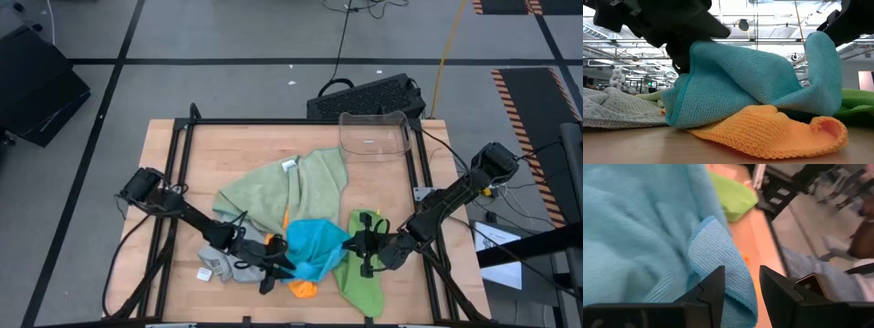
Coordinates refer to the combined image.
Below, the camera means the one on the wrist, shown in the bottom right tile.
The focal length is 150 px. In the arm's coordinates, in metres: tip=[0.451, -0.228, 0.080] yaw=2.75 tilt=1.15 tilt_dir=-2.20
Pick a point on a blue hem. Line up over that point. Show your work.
Blue hem: pixel (712, 242)
Where the gripper would land: (741, 275)
Gap right in the image ≈ -0.025 m
Gap up in the image ≈ 0.026 m
Image right, in the arm's axes = (cos(yaw), sin(yaw)) = (cos(2.75), sin(2.75)) = (-0.924, 0.382)
Image up, in the arm's axes = (-sin(yaw), cos(yaw)) = (-0.382, -0.924)
Move = gap right · image right + gap up · image up = -0.025 · (-0.924, 0.382) + 0.026 · (-0.382, -0.924) = (0.013, -0.034) m
Target = tip + move = (0.451, -0.228) + (0.013, -0.034) = (0.464, -0.262) m
Distance to move = √(0.013² + (-0.034)²) = 0.036 m
Lined up to begin with (within 0.02 m)? 0.036 ≥ 0.02, so no
